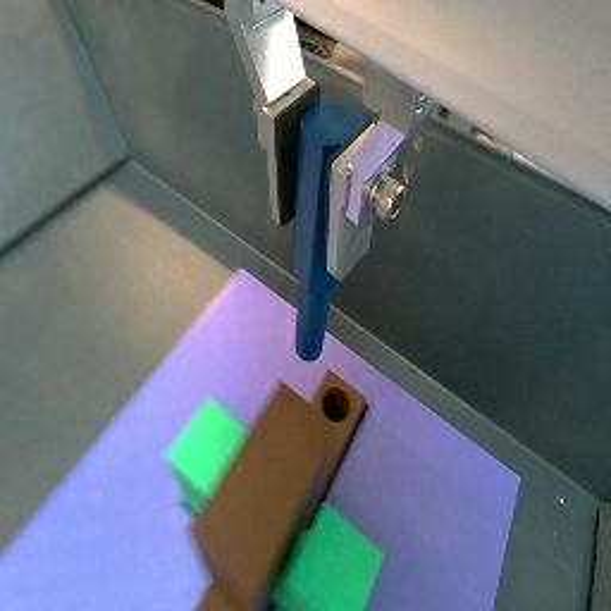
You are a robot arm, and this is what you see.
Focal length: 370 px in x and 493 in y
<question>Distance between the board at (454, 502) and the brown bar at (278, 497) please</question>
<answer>13.7 centimetres</answer>
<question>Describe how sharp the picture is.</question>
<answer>The picture is somewhat soft, with the brown and green pieces near the bottom noticeably blurred.</answer>
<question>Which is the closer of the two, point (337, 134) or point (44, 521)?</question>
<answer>Point (337, 134)</answer>
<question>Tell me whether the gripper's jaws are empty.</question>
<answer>No, they're holding something.</answer>
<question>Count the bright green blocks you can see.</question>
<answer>There are two green blocks.</answer>
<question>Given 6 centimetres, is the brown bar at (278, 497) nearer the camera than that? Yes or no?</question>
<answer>No</answer>
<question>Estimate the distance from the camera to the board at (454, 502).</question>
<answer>22.7 centimetres</answer>
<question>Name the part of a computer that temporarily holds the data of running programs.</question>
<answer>RAM</answer>
